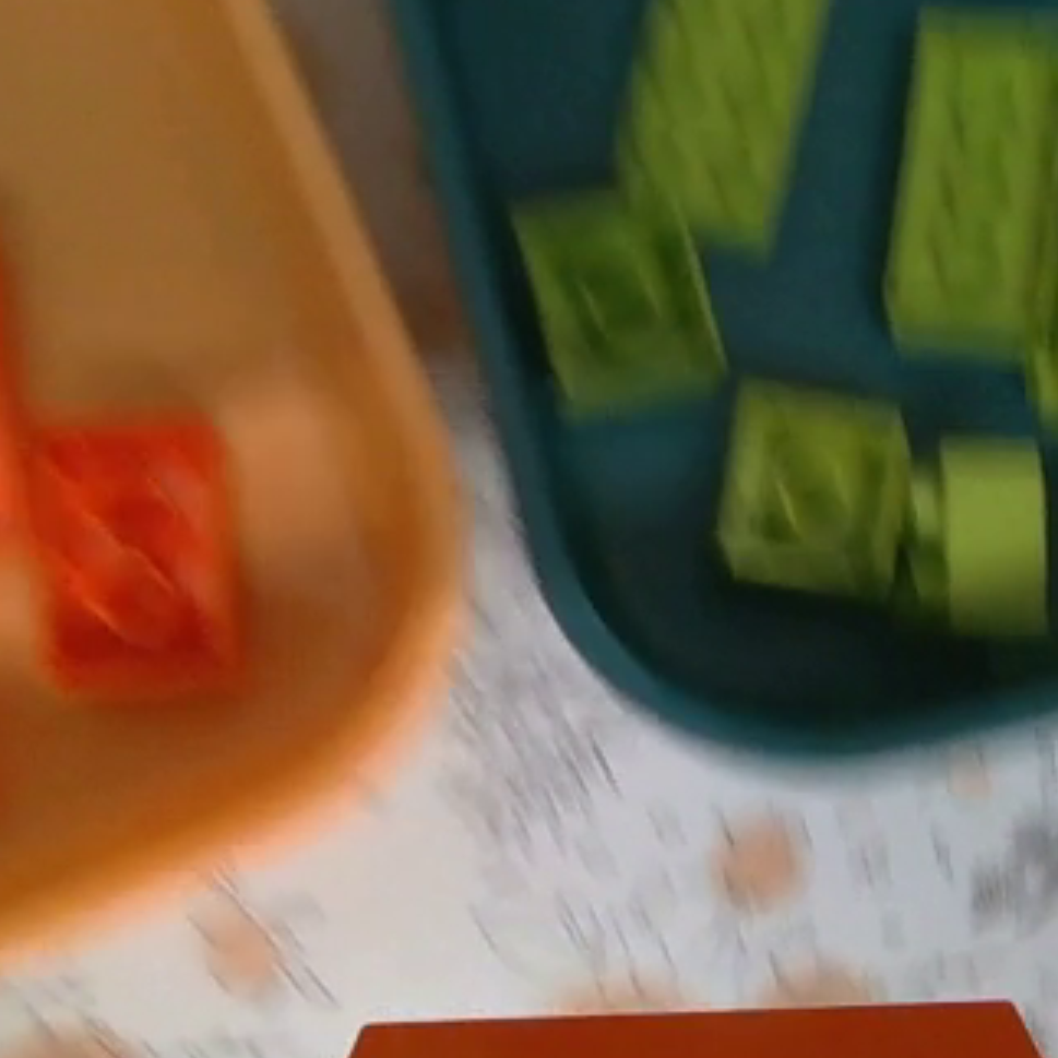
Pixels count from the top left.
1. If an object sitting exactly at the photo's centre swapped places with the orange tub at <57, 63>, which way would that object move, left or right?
left
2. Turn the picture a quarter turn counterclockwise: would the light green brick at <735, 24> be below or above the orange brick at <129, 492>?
above
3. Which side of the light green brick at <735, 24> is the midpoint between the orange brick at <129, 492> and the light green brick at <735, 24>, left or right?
left
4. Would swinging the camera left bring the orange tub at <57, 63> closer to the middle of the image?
yes
